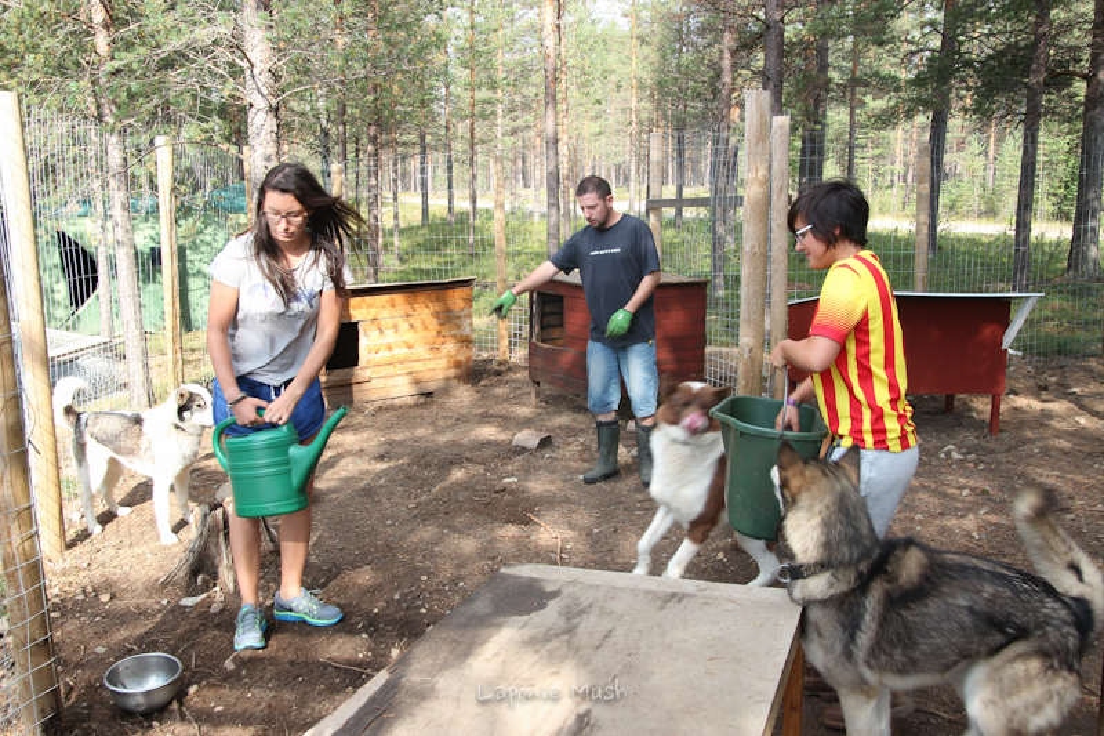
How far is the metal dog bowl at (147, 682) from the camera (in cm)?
283.2
